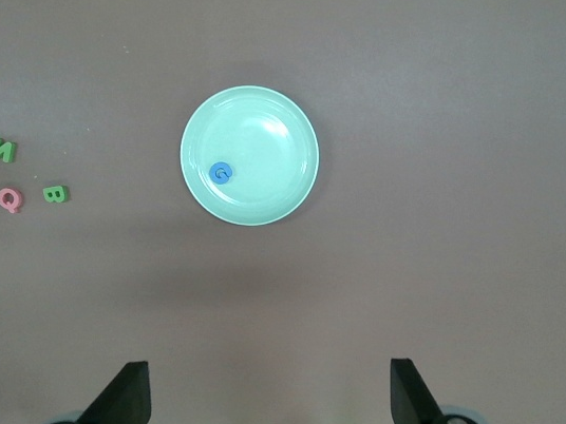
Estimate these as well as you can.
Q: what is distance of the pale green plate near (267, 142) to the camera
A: 602 mm.
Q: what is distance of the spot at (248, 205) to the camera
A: 613 mm.
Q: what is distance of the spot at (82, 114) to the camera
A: 614 mm.
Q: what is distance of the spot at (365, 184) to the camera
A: 608 mm.
